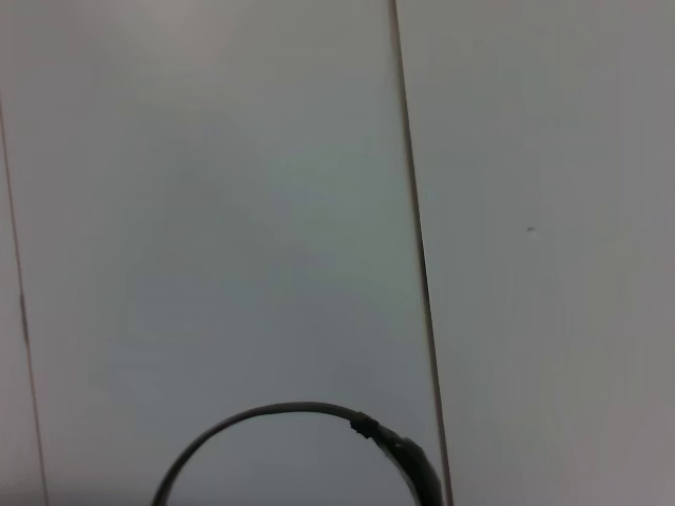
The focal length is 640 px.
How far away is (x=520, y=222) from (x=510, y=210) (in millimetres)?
11

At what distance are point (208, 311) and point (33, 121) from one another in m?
0.250

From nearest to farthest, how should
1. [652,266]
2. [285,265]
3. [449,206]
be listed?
[652,266], [449,206], [285,265]

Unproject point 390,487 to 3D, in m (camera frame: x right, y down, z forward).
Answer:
(0.035, 0.176, 0.484)

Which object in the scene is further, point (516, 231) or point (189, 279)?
point (189, 279)

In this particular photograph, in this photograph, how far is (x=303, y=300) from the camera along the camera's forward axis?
0.502 m

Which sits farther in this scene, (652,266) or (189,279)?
(189,279)

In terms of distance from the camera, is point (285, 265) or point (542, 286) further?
point (285, 265)

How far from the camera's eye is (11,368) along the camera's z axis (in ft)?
2.035

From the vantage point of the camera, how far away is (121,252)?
0.568 m

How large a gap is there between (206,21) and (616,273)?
0.365 m

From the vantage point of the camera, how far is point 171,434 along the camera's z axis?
1.836 feet

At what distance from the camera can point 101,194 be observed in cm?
57.3

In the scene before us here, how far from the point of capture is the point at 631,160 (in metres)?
0.406

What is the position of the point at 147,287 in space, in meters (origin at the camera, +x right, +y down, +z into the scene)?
(-0.172, 0.029, 0.560)

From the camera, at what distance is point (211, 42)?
0.518 meters

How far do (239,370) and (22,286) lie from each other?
0.243 metres

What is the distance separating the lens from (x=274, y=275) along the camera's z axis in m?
0.510

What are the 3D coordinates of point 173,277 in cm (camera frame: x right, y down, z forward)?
(-14.7, 2.0, 54.9)

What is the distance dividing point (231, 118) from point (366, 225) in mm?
144

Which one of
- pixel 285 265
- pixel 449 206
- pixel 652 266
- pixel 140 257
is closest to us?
pixel 652 266

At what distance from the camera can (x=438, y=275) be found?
0.456m

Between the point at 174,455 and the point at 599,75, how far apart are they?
449mm
